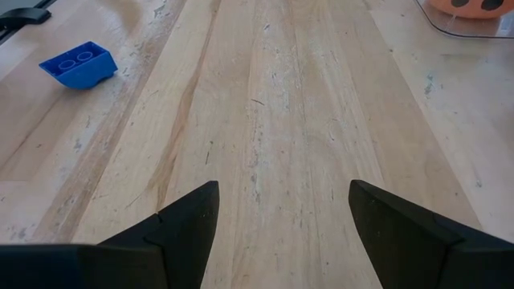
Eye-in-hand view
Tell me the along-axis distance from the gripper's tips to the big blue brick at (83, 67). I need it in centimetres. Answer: 13.3 centimeters.
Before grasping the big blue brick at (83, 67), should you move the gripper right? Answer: No.
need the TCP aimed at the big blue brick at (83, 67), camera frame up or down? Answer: Up.
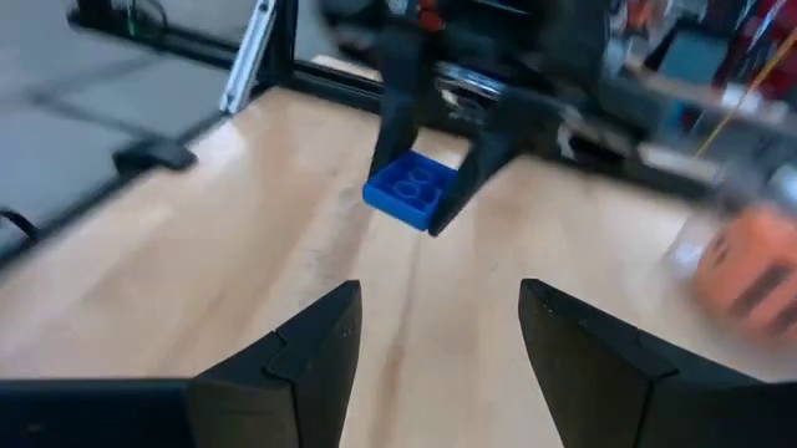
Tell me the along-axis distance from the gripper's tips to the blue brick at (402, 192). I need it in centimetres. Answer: 8.9 centimeters.
